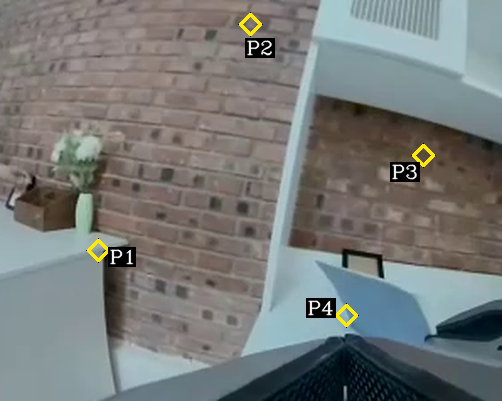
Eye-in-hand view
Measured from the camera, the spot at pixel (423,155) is 63.1 centimetres away.
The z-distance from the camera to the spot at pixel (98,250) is 73.3 centimetres.
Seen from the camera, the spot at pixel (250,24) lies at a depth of 75.3 centimetres.
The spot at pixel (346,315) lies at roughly 44.4 centimetres from the camera.
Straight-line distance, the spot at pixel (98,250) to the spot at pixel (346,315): 69.1 centimetres.
